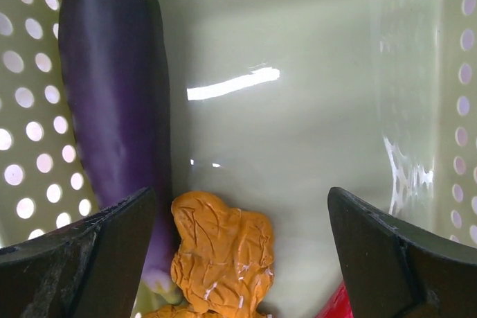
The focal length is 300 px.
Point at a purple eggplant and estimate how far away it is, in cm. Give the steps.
Pixel: (116, 89)
Opposite edges: (77, 143), (169, 133)
Apparent size = √((169 - 77)² + (143 - 133)²) = 93 px
True size ≈ 4.3 cm
Depth = focal length · true size / apparent size = 300 · 4.3 / 93 = 13.9 cm
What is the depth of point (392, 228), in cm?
9.4
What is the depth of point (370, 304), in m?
0.100
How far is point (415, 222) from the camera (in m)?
0.179
